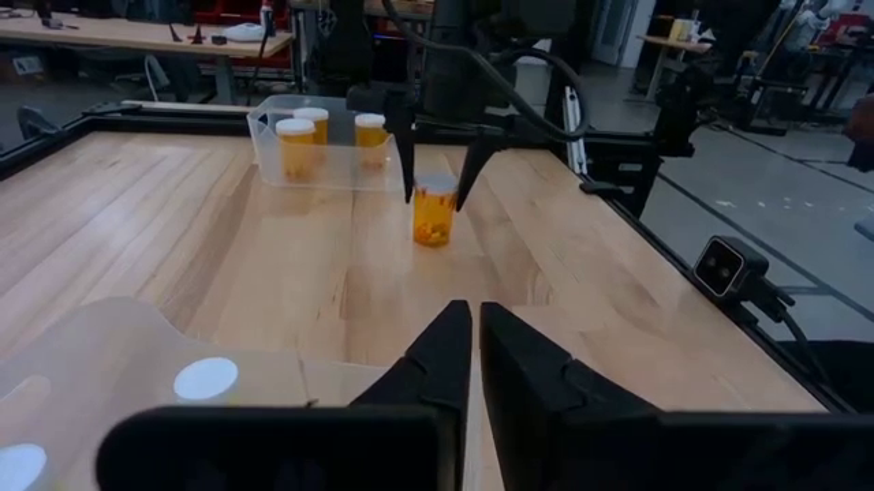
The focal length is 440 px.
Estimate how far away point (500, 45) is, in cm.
34.7
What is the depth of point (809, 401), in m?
0.317
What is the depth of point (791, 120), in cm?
382.4
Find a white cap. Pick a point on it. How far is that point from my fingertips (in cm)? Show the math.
Where the fingertips would meet: at (481, 327), depth ≈ 11.0 cm
White cap: at (205, 381), depth ≈ 20.3 cm
Forward = object depth - fingertip depth = 20.3 - 11.0 = 9.3 cm
Right of the fingertips ≈ -11.9 cm
Down from the fingertips ≈ 4.2 cm
Distance = sqrt(forward^2 + right^2 + down^2) = sqrt(9.3^2 + (-11.9)^2 + 4.2^2) = 15.7 cm
